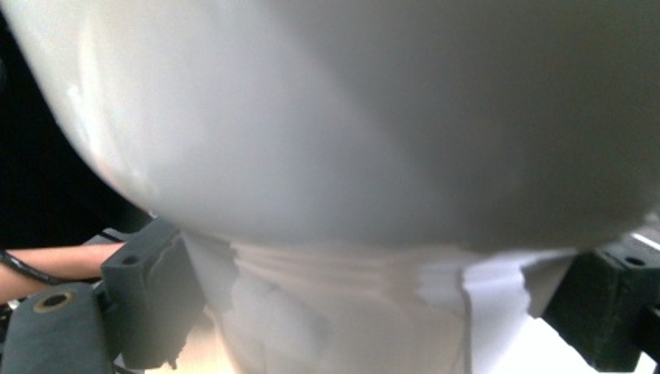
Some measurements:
Input: Roughly how far is the spot at (44, 228) from the spot at (35, 264) in the actual scene (m)?
Output: approximately 1.09 meters
Input: Taking 0.03 meters as the threshold, is the spot at (618, 299) beyond it from the camera? Answer yes or no.
Output: yes
Input: If I'm looking through this camera, how far away is the spot at (35, 264) (m)?
Output: approximately 0.42 meters
Input: distance from camera to the spot at (106, 206) (m)?
Output: approximately 1.47 meters
